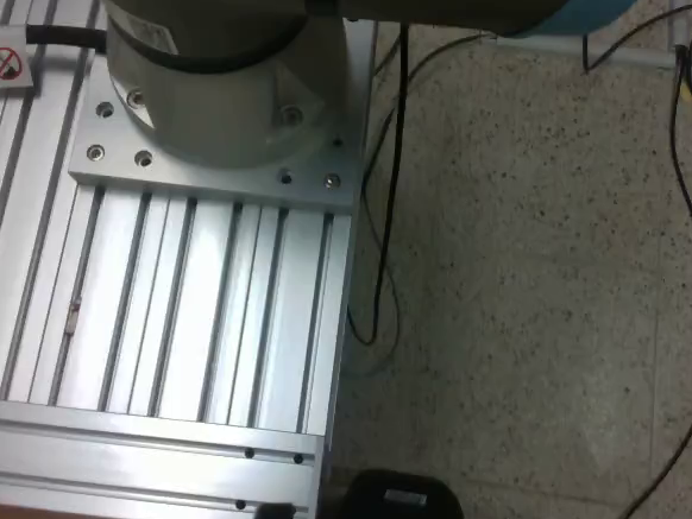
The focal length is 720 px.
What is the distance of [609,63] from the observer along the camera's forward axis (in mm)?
1422

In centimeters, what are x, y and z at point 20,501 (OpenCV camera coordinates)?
(-18.7, 14.0, 42.3)

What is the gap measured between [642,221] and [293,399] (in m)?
1.07

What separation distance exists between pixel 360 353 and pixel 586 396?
0.39 metres

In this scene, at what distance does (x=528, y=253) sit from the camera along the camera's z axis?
131.2 centimetres

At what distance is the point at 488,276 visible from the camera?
1.30 meters

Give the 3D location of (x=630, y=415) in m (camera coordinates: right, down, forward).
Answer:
(0.482, 0.264, 1.235)

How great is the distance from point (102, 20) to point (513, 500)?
3.224ft

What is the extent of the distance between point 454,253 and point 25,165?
3.032ft

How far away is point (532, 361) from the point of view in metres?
1.26

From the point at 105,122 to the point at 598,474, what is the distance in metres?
1.04

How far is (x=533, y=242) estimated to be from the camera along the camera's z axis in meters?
1.32

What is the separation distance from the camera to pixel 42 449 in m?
0.43

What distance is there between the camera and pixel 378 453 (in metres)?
1.21

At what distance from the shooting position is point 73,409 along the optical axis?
1.418 feet

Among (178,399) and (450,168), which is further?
(450,168)

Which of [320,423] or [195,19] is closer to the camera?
[195,19]

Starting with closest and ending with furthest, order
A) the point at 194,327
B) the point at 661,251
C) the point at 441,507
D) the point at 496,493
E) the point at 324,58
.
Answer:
the point at 324,58 < the point at 194,327 < the point at 441,507 < the point at 496,493 < the point at 661,251

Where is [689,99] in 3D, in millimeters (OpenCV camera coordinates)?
(657, -307, 1407)

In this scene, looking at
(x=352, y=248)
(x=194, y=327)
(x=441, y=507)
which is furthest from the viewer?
(x=441, y=507)

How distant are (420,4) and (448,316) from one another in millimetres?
1026

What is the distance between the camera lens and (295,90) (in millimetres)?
422
